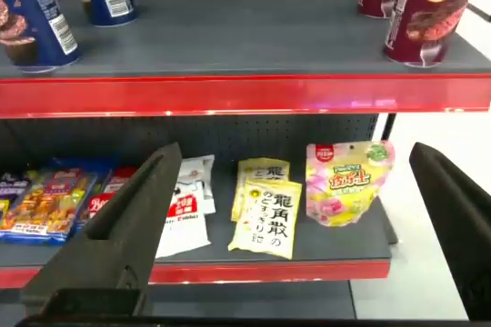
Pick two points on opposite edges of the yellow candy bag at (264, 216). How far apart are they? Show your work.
Actual size ≈ 12.1 cm
Endpoints: (241, 213), (295, 221)
Size in pixels = √((295 - 241)² + (221 - 213)²) = 55 px
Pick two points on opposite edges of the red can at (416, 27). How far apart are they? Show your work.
Actual size ≈ 6.0 cm
Endpoints: (390, 21), (451, 36)
Size in pixels = √((451 - 390)² + (36 - 21)²) = 63 px
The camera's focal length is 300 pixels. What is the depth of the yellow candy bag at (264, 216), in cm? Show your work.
Distance = focal length · actual size / size in pixels = 300 · 12.1 / 55 = 66.0 cm
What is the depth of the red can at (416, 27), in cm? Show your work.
Distance = focal length · actual size / size in pixels = 300 · 6.0 / 63 = 28.6 cm
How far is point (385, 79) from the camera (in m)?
0.31
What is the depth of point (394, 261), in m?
1.23
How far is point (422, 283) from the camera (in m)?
1.17
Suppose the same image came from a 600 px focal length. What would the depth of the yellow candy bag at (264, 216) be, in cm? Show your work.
Distance = focal length · actual size / size in pixels = 600 · 12.1 / 55 = 132.0 cm
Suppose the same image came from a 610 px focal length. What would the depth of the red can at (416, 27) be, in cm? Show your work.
Distance = focal length · actual size / size in pixels = 610 · 6.0 / 63 = 58.1 cm
